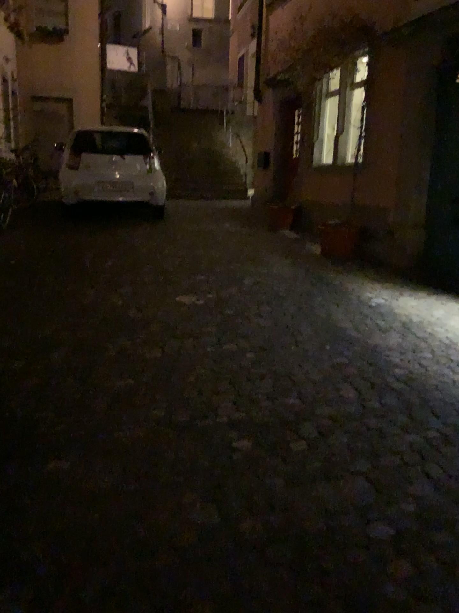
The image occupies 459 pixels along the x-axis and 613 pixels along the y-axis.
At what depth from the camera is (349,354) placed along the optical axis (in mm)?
3340

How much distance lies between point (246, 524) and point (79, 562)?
581 millimetres

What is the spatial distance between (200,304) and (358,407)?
1896mm

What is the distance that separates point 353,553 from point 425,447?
0.78 metres

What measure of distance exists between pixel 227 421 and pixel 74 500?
2.77 feet

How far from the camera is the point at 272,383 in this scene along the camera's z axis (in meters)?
2.94

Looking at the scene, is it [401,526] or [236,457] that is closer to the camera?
[401,526]

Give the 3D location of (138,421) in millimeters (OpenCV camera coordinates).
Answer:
(-448, 605, 2525)

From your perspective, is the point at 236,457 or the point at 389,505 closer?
the point at 389,505

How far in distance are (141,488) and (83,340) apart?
165 centimetres

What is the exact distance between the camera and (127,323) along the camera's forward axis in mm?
3795

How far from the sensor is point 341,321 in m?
3.95

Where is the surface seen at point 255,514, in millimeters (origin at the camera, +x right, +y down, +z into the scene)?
(102, 802, 1894)

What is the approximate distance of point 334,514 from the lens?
1.90 meters

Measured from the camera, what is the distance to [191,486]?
2.05 meters

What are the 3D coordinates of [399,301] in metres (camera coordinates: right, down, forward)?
(1.49, 0.02, 4.43)

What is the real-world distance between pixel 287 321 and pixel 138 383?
143 centimetres

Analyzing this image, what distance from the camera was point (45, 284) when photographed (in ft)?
15.0

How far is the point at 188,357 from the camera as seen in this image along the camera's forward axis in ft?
10.7

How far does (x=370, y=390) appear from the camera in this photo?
9.37 ft
